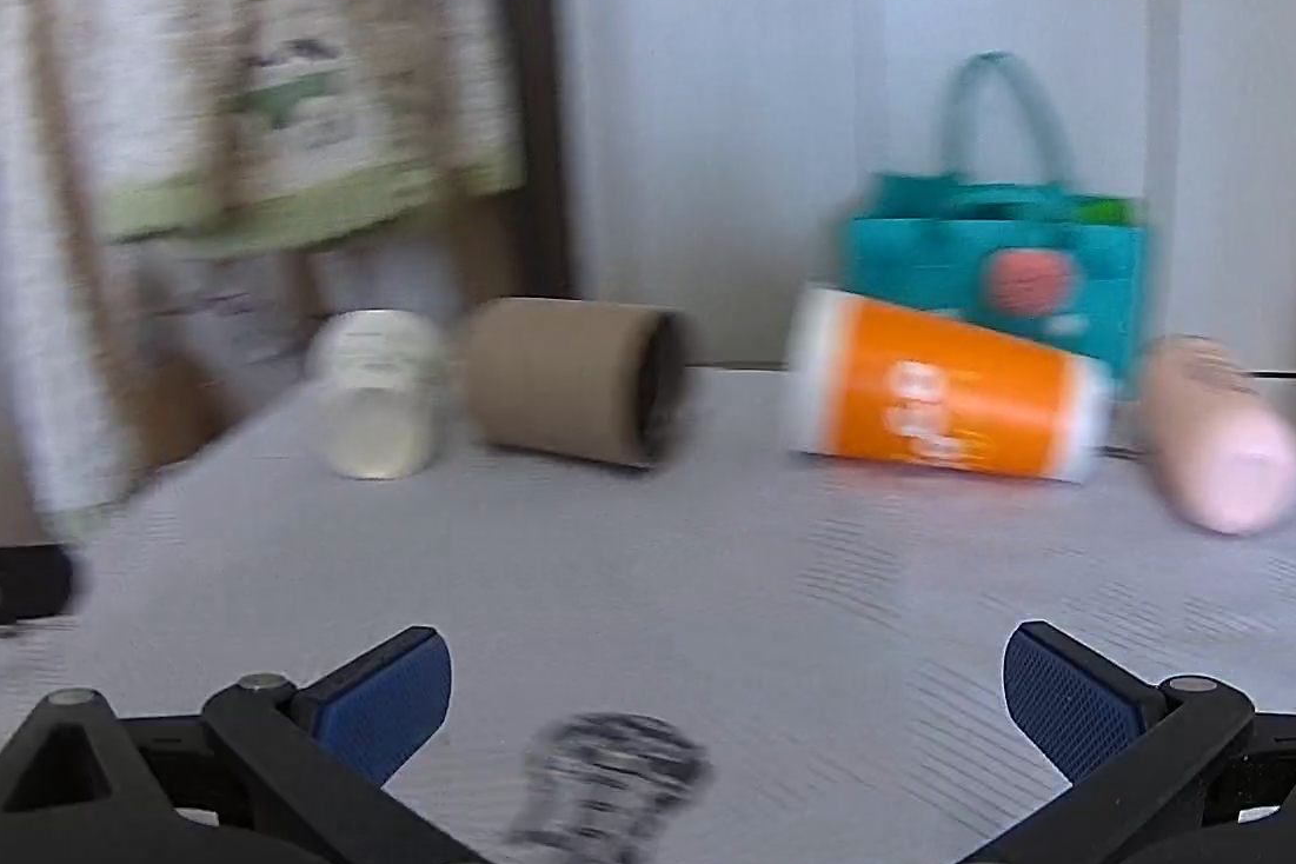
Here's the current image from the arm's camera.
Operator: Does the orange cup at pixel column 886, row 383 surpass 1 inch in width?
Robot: Yes
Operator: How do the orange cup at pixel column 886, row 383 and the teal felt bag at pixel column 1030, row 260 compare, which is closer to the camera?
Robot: The orange cup
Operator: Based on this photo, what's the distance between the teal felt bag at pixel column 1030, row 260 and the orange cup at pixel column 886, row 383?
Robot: 0.465 metres
